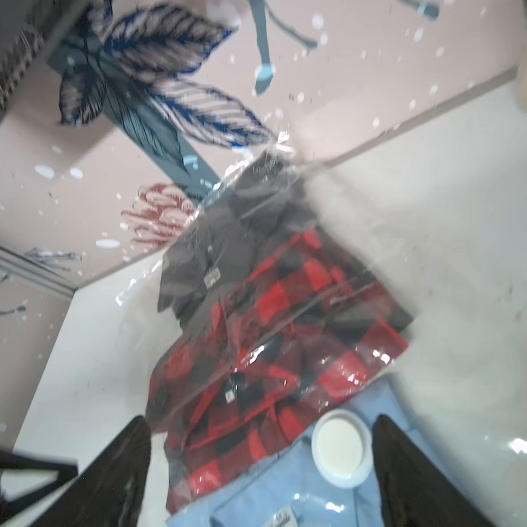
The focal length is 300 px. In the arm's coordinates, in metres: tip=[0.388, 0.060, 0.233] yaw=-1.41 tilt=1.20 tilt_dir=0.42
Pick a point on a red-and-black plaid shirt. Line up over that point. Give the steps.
Red-and-black plaid shirt: at (300, 337)
Spot straight below the gripper: (404, 479)
Offset right in the image ≈ -0.067 m
Offset up in the image ≈ 0.118 m
Image right, in the arm's axes = (cos(yaw), sin(yaw)) = (cos(-1.41), sin(-1.41)) = (0.160, -0.987)
Image up, in the arm's axes = (-sin(yaw), cos(yaw)) = (0.987, 0.160)
Move = offset right × image right + offset up × image up = -0.067 × (0.160, -0.987) + 0.118 × (0.987, 0.160) = (0.106, 0.085) m
Goal = tip + move = (0.388, 0.060) + (0.106, 0.085) = (0.494, 0.145) m
Distance to move = √(0.106² + 0.085²) = 0.136 m
Lined up before the move (within 0.02 m)? 0.136 ≥ 0.02, so no
